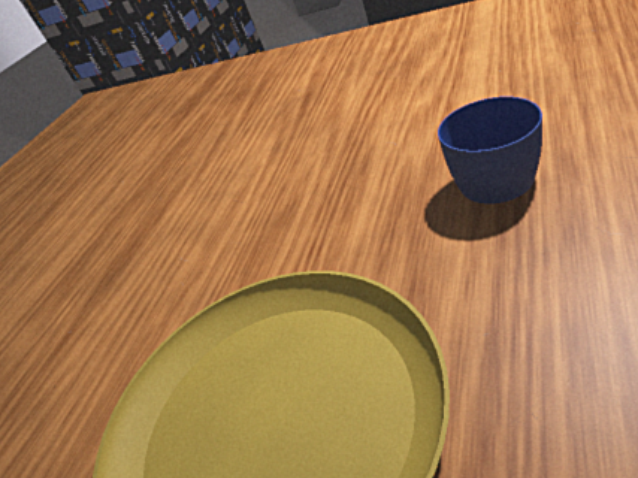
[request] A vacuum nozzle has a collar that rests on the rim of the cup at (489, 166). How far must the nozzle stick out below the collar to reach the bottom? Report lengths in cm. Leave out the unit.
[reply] 4.5
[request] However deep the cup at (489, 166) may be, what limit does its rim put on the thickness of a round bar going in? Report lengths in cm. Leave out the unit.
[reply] 6.6
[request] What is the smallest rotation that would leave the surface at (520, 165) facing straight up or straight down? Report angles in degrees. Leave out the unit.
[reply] 83
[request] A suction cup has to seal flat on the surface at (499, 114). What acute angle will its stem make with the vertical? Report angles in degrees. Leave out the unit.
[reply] 86
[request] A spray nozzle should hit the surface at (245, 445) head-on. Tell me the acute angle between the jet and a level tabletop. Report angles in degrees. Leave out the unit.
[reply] 90
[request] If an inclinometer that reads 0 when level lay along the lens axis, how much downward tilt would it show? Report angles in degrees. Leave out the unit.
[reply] 37
